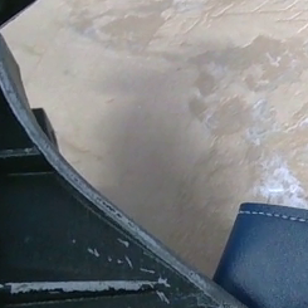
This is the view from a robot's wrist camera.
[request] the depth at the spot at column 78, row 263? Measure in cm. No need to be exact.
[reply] 15 cm
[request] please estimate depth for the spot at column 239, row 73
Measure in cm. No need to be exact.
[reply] 26 cm
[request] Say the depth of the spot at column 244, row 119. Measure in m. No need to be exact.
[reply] 0.25 m
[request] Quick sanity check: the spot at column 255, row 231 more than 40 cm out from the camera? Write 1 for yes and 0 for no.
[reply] 0
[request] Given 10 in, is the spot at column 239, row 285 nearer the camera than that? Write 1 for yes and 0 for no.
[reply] 1
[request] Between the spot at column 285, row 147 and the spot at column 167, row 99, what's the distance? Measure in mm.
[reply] 77 mm
